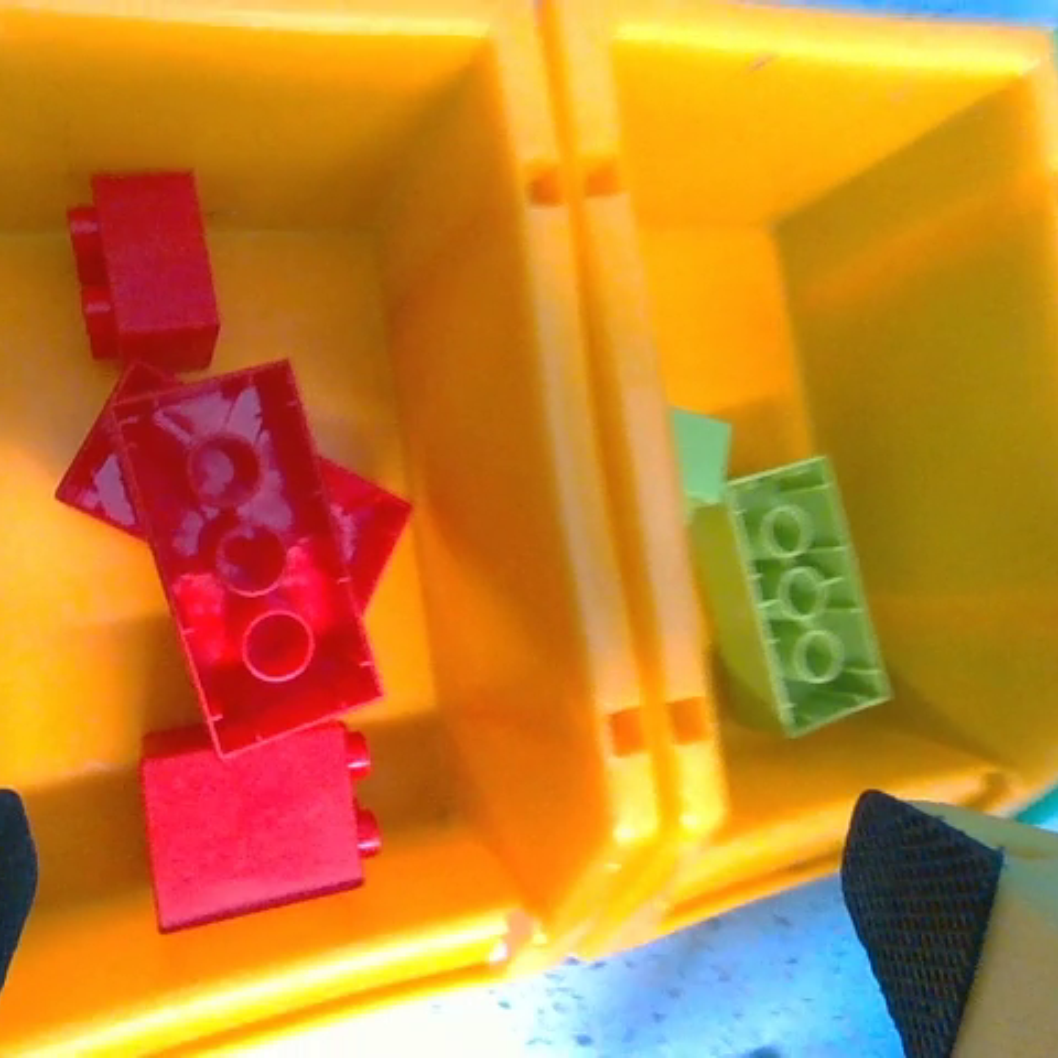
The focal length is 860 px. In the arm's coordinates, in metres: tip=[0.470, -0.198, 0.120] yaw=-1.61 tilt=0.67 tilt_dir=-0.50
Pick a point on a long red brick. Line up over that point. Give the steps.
Long red brick: at (252, 563)
Spot straight below the gripper: (314, 753)
Offset right in the picture ≈ -0.013 m
Offset up in the picture ≈ 0.036 m
Picture right, in the arm's axes = (cos(yaw), sin(yaw)) = (cos(-1.61), sin(-1.61)) = (-0.039, -0.999)
Picture up, in the arm's axes = (-sin(yaw), cos(yaw)) = (0.999, -0.039)
Move = offset right × picture right + offset up × picture up = -0.013 × (-0.039, -0.999) + 0.036 × (0.999, -0.039) = (0.036, 0.012) m
Goal = tip + move = (0.470, -0.198) + (0.036, 0.012) = (0.506, -0.186) m
Length of the move = √(0.036² + 0.012²) = 0.038 m
Lined up before the move (within 0.02 m)? 0.038 ≥ 0.02, so no
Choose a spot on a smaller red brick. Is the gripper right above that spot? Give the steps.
Smaller red brick: at (142, 265)
Spot straight below the gripper: (314, 753)
Offset right in the picture ≈ -0.035 m
Offset up in the picture ≈ 0.092 m
Picture right, in the arm's axes = (cos(yaw), sin(yaw)) = (cos(-1.61), sin(-1.61)) = (-0.039, -0.999)
Picture up, in the arm's axes = (-sin(yaw), cos(yaw)) = (0.999, -0.039)
Move = offset right × picture right + offset up × picture up = -0.035 × (-0.039, -0.999) + 0.092 × (0.999, -0.039) = (0.093, 0.031) m
Goal = tip + move = (0.470, -0.198) + (0.093, 0.031) = (0.563, -0.167) m
Length of the move = √(0.093² + 0.031²) = 0.098 m
Lined up (within 0.02 m)? 0.098 ≥ 0.02, so no
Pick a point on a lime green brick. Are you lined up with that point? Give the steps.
Lime green brick: at (799, 591)
Spot straight below the gripper: (314, 753)
Offset right in the picture ≈ 0.127 m
Offset up in the picture ≈ 0.033 m
Picture right, in the arm's axes = (cos(yaw), sin(yaw)) = (cos(-1.61), sin(-1.61)) = (-0.039, -0.999)
Picture up, in the arm's axes = (-sin(yaw), cos(yaw)) = (0.999, -0.039)
Move = offset right × picture right + offset up × picture up = 0.127 × (-0.039, -0.999) + 0.033 × (0.999, -0.039) = (0.028, -0.128) m
Goal = tip + move = (0.470, -0.198) + (0.028, -0.128) = (0.498, -0.326) m
Length of the move = √(0.028² + (-0.128)²) = 0.131 m
Lined up (within 0.02 m)? 0.131 ≥ 0.02, so no
